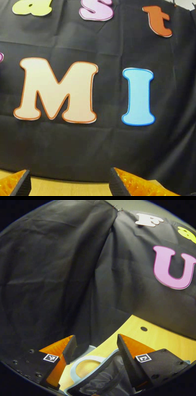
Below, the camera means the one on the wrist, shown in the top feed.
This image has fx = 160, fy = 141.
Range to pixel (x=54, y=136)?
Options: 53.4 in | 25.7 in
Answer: 25.7 in
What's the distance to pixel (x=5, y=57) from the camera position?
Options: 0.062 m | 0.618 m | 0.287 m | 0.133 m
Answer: 0.618 m
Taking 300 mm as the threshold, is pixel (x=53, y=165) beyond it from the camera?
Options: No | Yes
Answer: Yes
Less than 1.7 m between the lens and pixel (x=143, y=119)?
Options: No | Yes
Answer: Yes
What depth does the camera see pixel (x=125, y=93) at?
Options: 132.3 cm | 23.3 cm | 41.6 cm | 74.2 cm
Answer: 74.2 cm
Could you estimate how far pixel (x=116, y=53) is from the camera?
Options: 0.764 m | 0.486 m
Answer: 0.764 m
